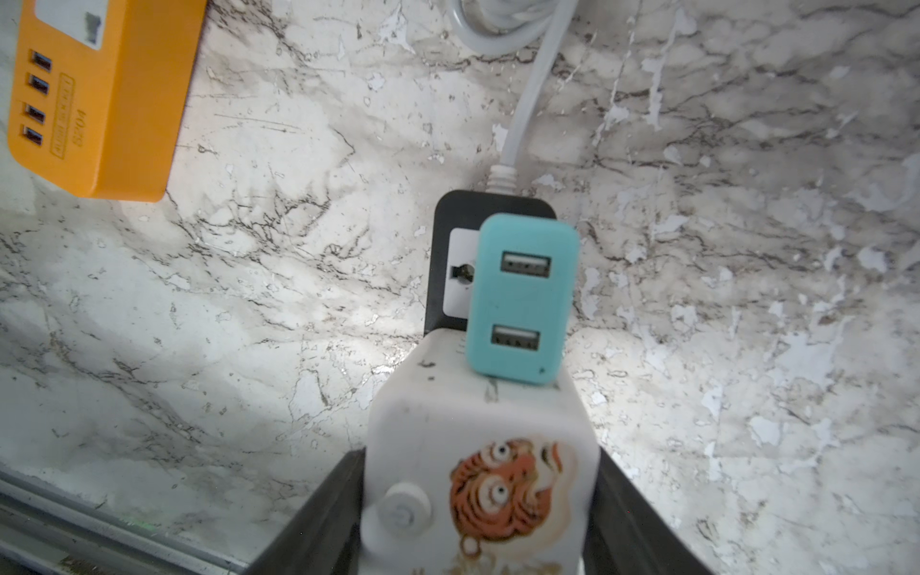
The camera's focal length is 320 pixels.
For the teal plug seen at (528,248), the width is 2.5 cm.
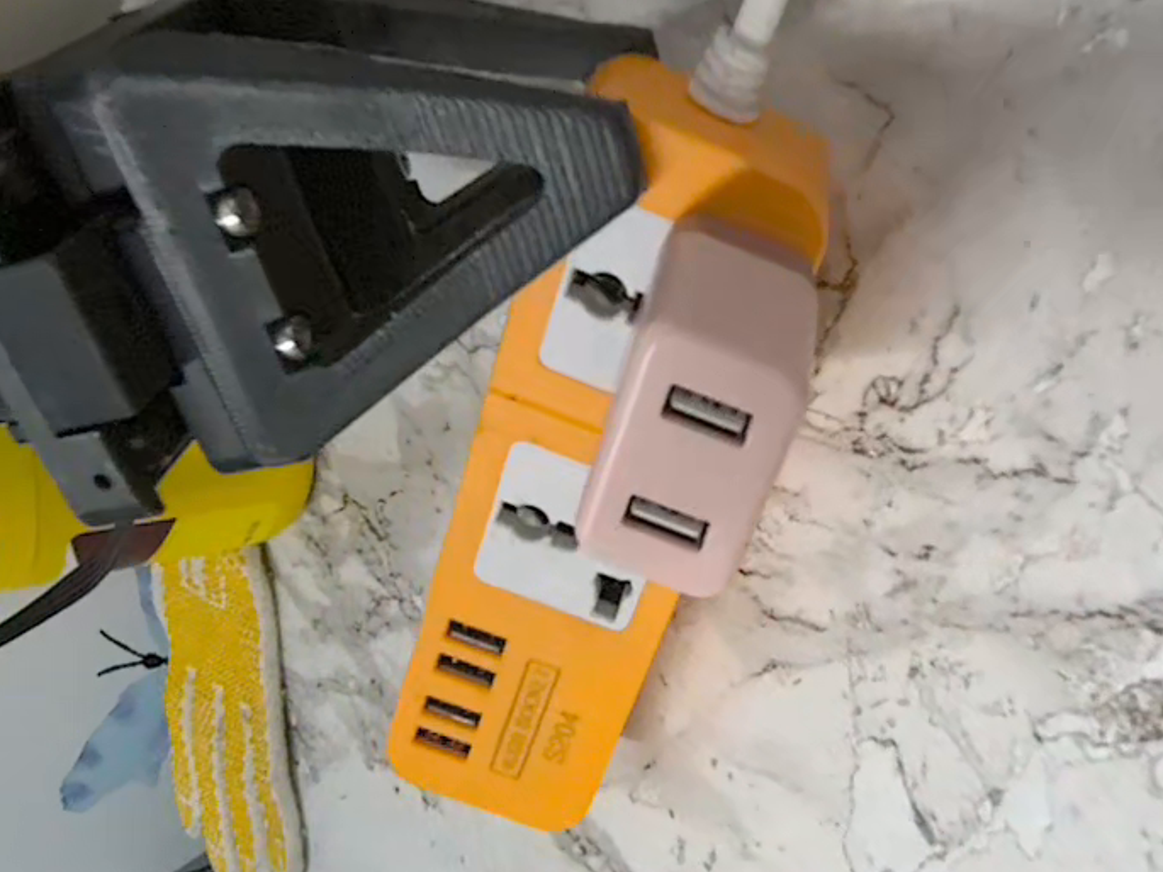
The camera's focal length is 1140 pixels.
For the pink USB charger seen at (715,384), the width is 2.5 cm.
